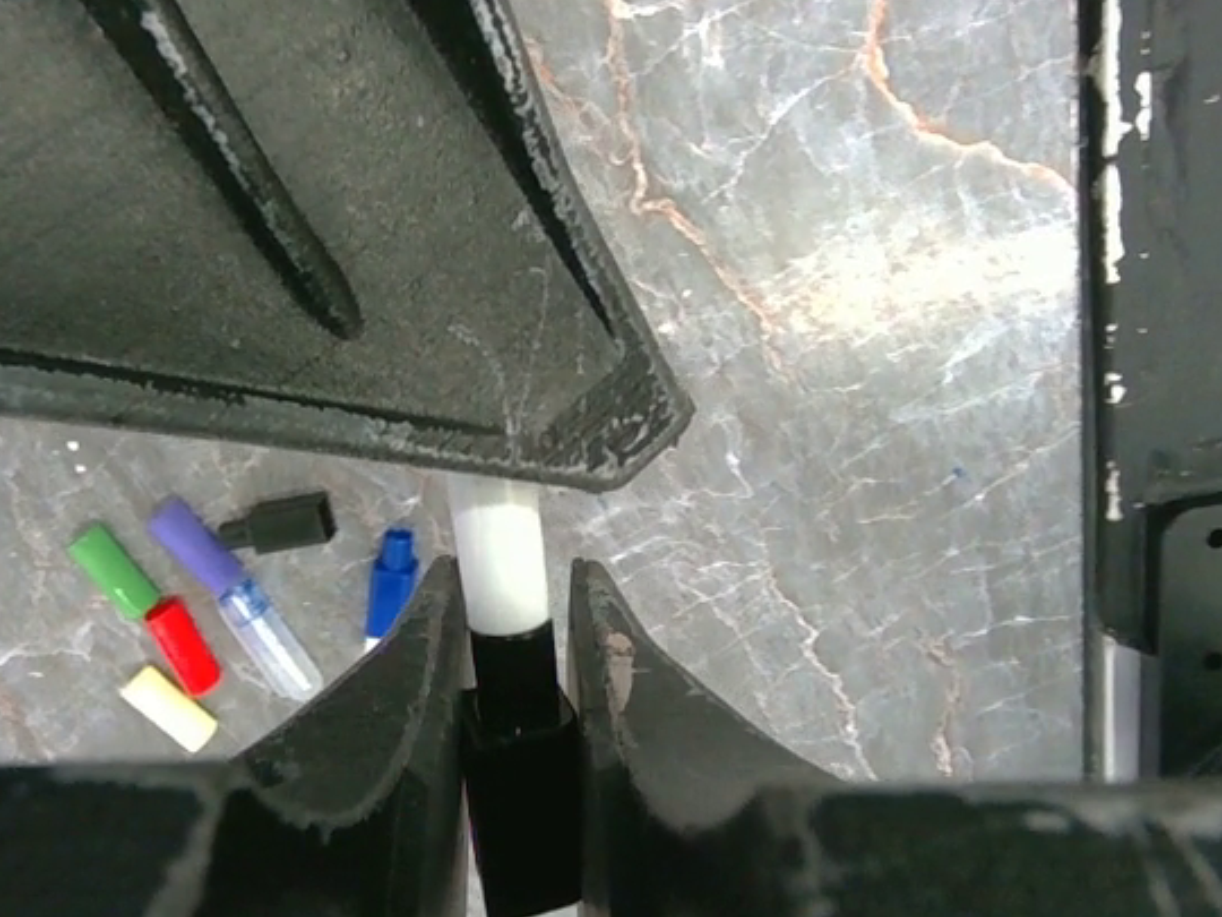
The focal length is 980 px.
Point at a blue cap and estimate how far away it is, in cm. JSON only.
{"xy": [392, 562], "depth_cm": 29.0}
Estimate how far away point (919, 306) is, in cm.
26.3
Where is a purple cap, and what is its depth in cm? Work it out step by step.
Pixel: (179, 528)
Edges: (159, 508), (231, 587)
Size in pixels = sqrt((231 - 159)^2 + (587 - 508)^2) = 107 px
Real size ≈ 3.2 cm
Depth = focal length * real size / size in pixels = 980 * 3.2 / 107 = 29.3 cm
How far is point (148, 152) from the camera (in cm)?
7.1
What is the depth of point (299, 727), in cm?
8.6
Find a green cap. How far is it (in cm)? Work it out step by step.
Pixel: (100, 555)
Edges: (81, 533), (148, 609)
Size in pixels = sqrt((148 - 81)^2 + (609 - 533)^2) = 101 px
Real size ≈ 3.1 cm
Depth = focal length * real size / size in pixels = 980 * 3.1 / 101 = 30.1 cm
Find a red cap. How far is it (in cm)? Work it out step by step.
Pixel: (173, 626)
Edges: (159, 604), (207, 688)
Size in pixels = sqrt((207 - 159)^2 + (688 - 604)^2) = 97 px
Real size ≈ 3.2 cm
Depth = focal length * real size / size in pixels = 980 * 3.2 / 97 = 32.3 cm
